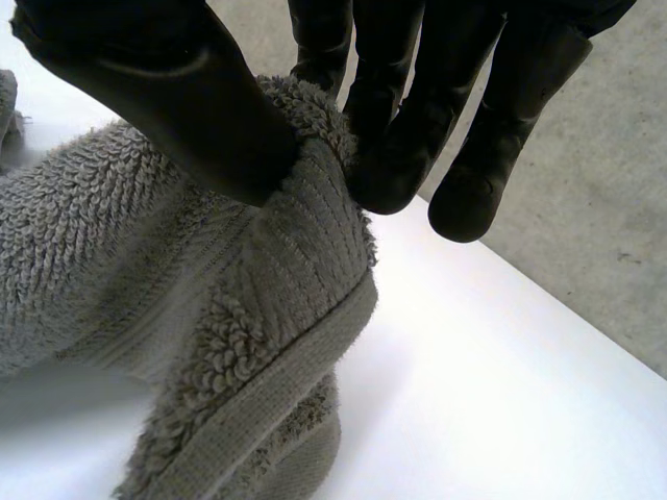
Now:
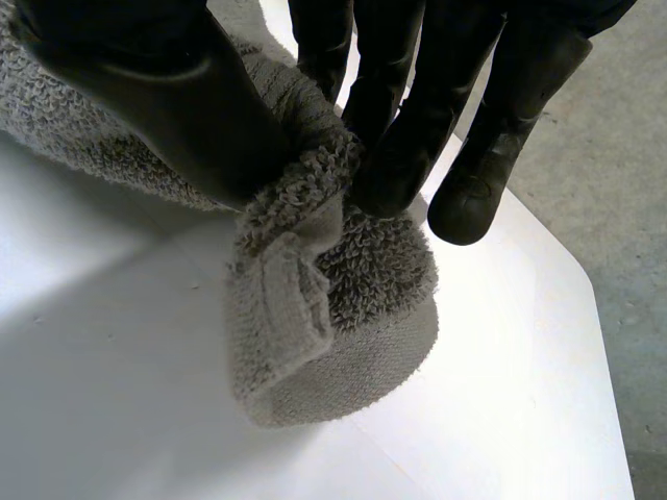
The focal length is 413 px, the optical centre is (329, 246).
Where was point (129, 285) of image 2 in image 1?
out of view
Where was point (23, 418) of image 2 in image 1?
out of view
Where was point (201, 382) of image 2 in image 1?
out of view
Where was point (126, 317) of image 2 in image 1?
out of view
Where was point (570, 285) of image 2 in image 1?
out of view
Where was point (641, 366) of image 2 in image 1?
out of view
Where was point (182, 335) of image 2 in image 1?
out of view
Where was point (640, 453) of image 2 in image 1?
out of view
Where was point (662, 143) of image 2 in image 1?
out of view
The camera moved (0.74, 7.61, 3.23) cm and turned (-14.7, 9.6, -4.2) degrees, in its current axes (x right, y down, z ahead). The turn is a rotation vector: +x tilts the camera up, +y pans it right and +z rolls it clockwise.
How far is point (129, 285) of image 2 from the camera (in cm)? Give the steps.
In image 1: out of view, so can't triangulate
Estimated depth ≈ 17.2 cm
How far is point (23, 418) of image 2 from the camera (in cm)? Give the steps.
In image 1: out of view, so can't triangulate
Estimated depth ≈ 12.9 cm
